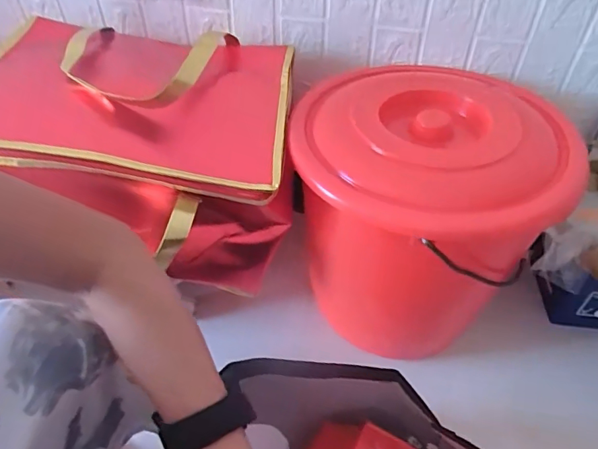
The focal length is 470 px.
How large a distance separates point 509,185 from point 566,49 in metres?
0.311

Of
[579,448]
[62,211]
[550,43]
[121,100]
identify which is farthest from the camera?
[579,448]

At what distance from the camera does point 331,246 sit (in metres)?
0.654

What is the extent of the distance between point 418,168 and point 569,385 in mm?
559

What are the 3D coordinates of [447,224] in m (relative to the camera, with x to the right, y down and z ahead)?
(0.157, 0.000, 0.499)

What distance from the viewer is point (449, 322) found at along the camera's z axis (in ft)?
2.250

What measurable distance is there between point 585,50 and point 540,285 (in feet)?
1.233

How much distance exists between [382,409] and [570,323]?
49.8cm

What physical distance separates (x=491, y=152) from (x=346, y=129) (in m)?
0.176

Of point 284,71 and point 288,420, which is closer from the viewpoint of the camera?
point 288,420

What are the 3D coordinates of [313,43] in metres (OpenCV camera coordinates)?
(0.024, -0.292, 0.765)

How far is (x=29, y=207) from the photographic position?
11.98 inches

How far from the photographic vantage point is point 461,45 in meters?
0.716

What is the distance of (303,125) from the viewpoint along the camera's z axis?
24.44 inches

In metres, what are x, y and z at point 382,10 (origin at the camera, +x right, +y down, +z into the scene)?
(0.125, -0.319, 0.706)

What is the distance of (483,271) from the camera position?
1.898ft

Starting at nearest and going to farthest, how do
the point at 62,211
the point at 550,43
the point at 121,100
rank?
1. the point at 62,211
2. the point at 121,100
3. the point at 550,43

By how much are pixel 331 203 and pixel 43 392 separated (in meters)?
0.337

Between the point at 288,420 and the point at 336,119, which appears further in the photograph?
the point at 336,119

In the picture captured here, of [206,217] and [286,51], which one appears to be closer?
[206,217]

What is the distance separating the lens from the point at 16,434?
29.4 cm

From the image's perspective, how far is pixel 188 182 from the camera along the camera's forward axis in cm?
54.5

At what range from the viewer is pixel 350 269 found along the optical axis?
0.677 m
